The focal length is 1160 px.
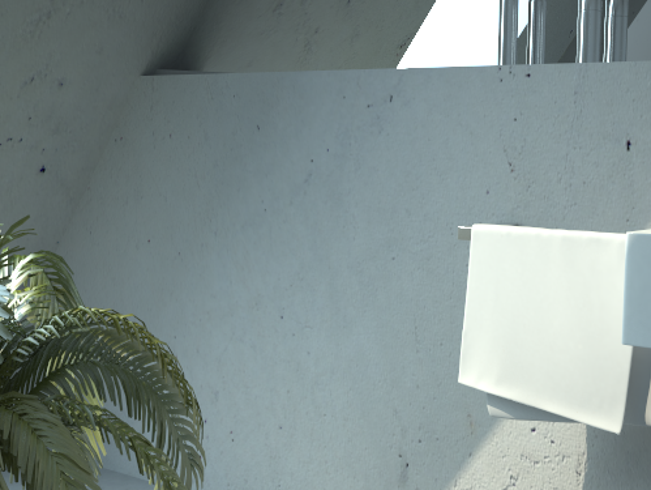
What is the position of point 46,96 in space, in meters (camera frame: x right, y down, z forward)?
(-0.78, -0.42, 3.29)

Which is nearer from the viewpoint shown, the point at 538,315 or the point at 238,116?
the point at 538,315

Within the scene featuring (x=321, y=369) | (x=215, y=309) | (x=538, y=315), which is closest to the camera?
(x=538, y=315)

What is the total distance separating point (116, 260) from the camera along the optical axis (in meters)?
3.60

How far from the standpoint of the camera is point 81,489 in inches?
83.5

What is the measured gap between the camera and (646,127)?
243cm

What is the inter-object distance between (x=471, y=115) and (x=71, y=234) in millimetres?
1561

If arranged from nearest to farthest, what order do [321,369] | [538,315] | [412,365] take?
[538,315]
[412,365]
[321,369]

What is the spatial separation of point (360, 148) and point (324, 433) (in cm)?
77

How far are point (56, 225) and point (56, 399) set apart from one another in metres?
1.41

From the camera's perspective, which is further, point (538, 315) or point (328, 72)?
point (328, 72)

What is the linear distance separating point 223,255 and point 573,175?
1.13 m

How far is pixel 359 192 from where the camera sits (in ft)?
9.70

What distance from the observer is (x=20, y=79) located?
319cm

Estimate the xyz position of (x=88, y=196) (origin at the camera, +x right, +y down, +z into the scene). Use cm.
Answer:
(-74, -15, 367)

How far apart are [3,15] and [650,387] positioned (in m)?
1.86

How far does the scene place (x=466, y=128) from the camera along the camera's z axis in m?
2.73

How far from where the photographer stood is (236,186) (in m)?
3.24

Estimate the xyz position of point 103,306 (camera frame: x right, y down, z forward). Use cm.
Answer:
(-69, 19, 365)

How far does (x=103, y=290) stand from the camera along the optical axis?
12.0 feet

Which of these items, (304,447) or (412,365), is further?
(304,447)

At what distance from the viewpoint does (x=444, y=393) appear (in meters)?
2.82

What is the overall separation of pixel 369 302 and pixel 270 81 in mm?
665
